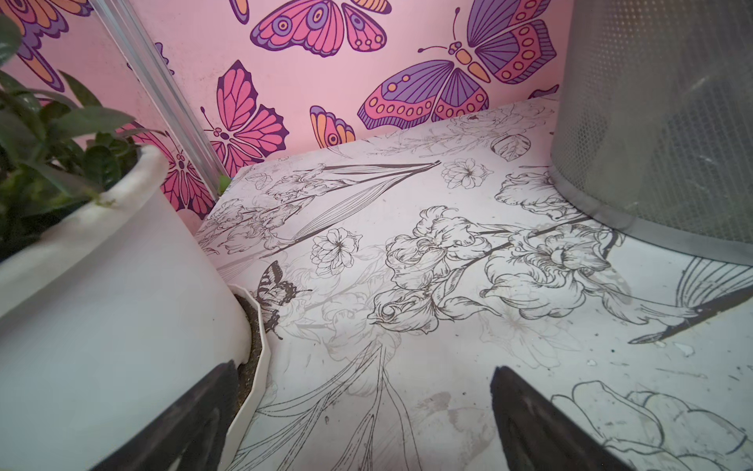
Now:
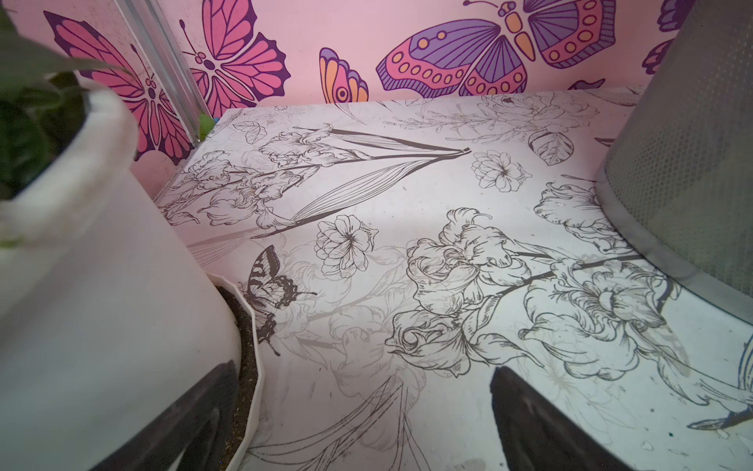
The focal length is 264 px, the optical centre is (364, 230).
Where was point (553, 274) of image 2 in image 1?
[511, 244]
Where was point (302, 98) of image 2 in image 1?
[301, 148]
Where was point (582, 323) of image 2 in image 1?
[536, 277]
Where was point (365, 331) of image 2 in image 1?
[351, 311]
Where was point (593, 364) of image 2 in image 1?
[544, 307]
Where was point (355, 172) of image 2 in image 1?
[343, 196]
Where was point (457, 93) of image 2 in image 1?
[429, 120]
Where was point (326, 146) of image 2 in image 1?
[319, 180]
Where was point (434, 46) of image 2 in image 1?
[402, 87]
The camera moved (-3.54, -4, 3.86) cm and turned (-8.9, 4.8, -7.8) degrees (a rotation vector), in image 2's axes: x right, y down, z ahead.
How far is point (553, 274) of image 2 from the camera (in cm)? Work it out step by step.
In image 1: (511, 244)
Lens distortion: small
Corrected for the turn = (511, 244) rotated by (8.9, -4.8, 7.8) degrees = (483, 221)
Parallax in x = 483 − 553 = -70 px
Pixels from centre = 483 − 364 = 119 px
Depth = (focal length × move right − pixels from centre × move ahead) / parallax = (264 × (-3.54) − 119 × 3.86) / (-70) = (-934.56 − 459.34) / (-70) = -1393.9 / (-70) = 19.9 cm
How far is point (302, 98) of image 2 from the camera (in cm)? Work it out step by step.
In image 1: (301, 148)
Lens distortion: small, but non-square pixels can throw off triangulation
Depth by eye ≈ 41.6 cm
